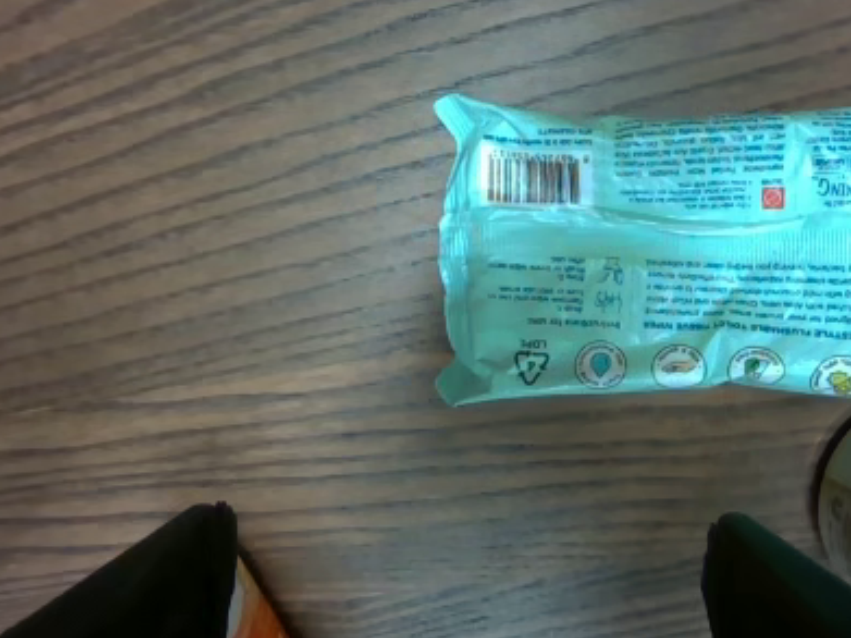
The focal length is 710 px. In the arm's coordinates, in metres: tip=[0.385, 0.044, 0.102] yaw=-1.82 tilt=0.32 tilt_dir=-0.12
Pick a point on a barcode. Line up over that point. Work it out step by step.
Barcode: at (532, 179)
Spot straight below the gripper: (491, 385)
Error right in the image ≈ 0.009 m
Error up in the image ≈ 0.052 m
Image right, in the arm's axes = (cos(yaw), sin(yaw)) = (cos(-1.82), sin(-1.82)) = (-0.247, -0.969)
Image up, in the arm's axes = (-sin(yaw), cos(yaw)) = (0.969, -0.247)
Move = error right · image right + error up · image up = 0.009 · (-0.247, -0.969) + 0.052 · (0.969, -0.247) = (0.048, -0.022) m
Target = tip + move = (0.385, 0.044) + (0.048, -0.022) = (0.433, 0.022) m
Distance to move = √(0.048² + (-0.022)²) = 0.053 m
Lined up before the move (within 0.02 m)? 0.053 ≥ 0.02, so no
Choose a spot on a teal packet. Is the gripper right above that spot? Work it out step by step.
Teal packet: at (682, 255)
Spot straight below the gripper: (491, 385)
Error right in the image ≈ 0.047 m
Error up in the image ≈ 0.034 m
Image right, in the arm's axes = (cos(yaw), sin(yaw)) = (cos(-1.82), sin(-1.82)) = (-0.247, -0.969)
Image up, in the arm's axes = (-sin(yaw), cos(yaw)) = (0.969, -0.247)
Move = error right · image right + error up · image up = 0.047 · (-0.247, -0.969) + 0.034 · (0.969, -0.247) = (0.021, -0.054) m
Target = tip + move = (0.385, 0.044) + (0.021, -0.054) = (0.406, -0.010) m
Distance to move = √(0.021² + (-0.054)²) = 0.058 m
Lined up (within 0.02 m)? 0.058 ≥ 0.02, so no
